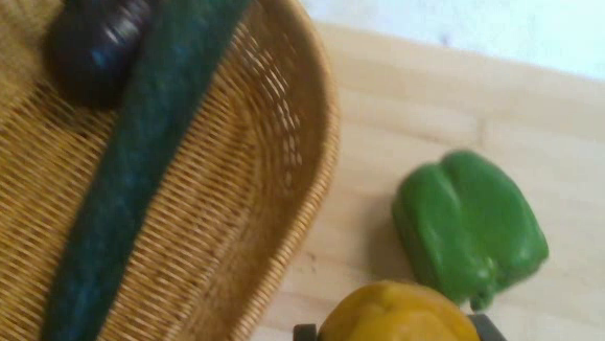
### In the image, which direction should the eggplant at column 98, row 50 be nudged to increase its distance from the green pepper at column 468, row 228, left or right?
left

### Suppose the photo fades out column by column, beginning on the left. Is the eggplant at column 98, row 50 gone before the middle of the picture?
yes

### In a horizontally flipped, selfie-style version of this photo, is the cucumber at column 119, row 218 on the right or left?
right

### To place a cup beside the cucumber at column 119, row 218 on the side away from the green pepper at column 468, row 228, should it go right or left of the cucumber at column 119, row 218 in the image?
left

### Trimming the image from the bottom edge upward, which of the green pepper at column 468, row 228 or the eggplant at column 98, row 50 stays visible longer?
the eggplant

